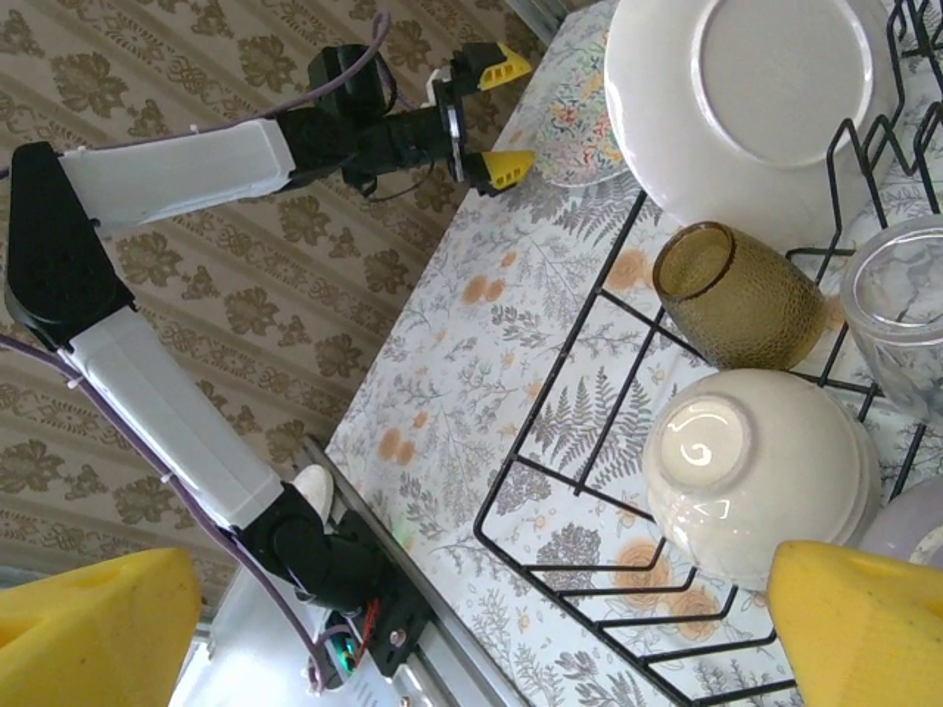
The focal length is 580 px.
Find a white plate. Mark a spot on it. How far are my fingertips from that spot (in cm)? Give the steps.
Where the fingertips would meet: pixel (483, 572), depth: about 9.3 cm
White plate: pixel (731, 95), depth: about 31.8 cm
Forward = object depth - fingertip depth = 31.8 - 9.3 = 22.5 cm
Right of the fingertips: about 14.2 cm
Down from the fingertips: about -18.0 cm
Straight-line distance = sqrt(forward^2 + right^2 + down^2) = sqrt(22.5^2 + 14.2^2 + (-18.0)^2) = 32.1 cm
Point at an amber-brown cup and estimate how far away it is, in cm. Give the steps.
Position in the image: (741, 302)
Edge pixels: (671, 241), (802, 359)
Apparent size = sqrt((802 - 671)^2 + (359 - 241)^2) = 176 px
True size: about 9.7 cm
Distance = focal length * true size / apparent size = 580 * 9.7 / 176 = 32.0 cm
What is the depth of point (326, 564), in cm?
49.9
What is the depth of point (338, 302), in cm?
82.0
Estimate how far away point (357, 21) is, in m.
0.751
